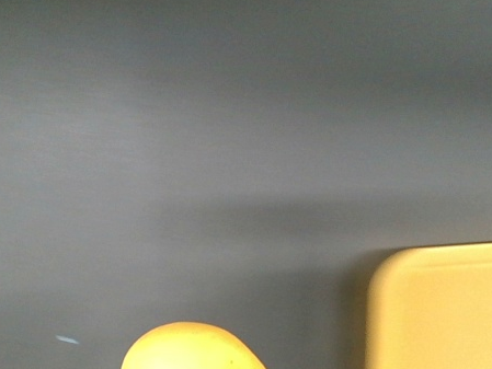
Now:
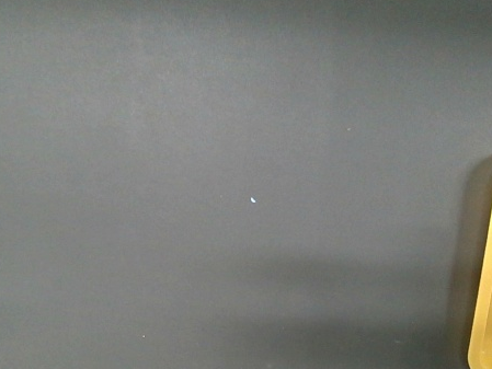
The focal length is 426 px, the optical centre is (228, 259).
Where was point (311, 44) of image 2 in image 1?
[110, 128]
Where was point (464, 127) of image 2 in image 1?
[331, 220]
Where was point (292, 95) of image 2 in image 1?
[94, 200]
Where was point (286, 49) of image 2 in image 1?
[75, 138]
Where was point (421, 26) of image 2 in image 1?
[257, 95]
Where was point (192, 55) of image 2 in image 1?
out of view
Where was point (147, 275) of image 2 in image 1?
out of view
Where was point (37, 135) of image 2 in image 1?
out of view
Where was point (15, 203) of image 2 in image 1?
out of view
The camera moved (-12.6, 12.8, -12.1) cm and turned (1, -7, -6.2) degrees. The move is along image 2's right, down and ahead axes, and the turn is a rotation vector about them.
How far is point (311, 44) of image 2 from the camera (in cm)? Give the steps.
In image 1: (110, 128)
Lens distortion: small
Corrected for the turn = (110, 128) rotated by (-1, 7, 6.2) degrees = (179, 130)
Shift in x = 179 - 311 = -132 px
Pixels from centre = 179 - 228 = -49 px
Depth = (focal length × move right - pixels from centre × move ahead) / shift = (426 × (-12.6) - (-49) × (-12.1)) / (-132) = (-5367.6 - 592.9) / (-132) = -5960.5 / (-132) = 45.2 cm
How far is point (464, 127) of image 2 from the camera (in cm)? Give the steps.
In image 1: (331, 220)
Lens distortion: small
Corrected for the turn = (331, 220) rotated by (-1, 7, 6.2) degrees = (391, 241)
Shift in y = 241 - 127 = 114 px
Pixels from centre = 241 - 259 = -18 px
Depth = (focal length × move down - pixels from centre × move ahead) / shift = (426 × 12.8 - (-18) × (-12.1)) / 114 = (5452.8 - 217.8) / 114 = 5235 / 114 = 45.9 cm
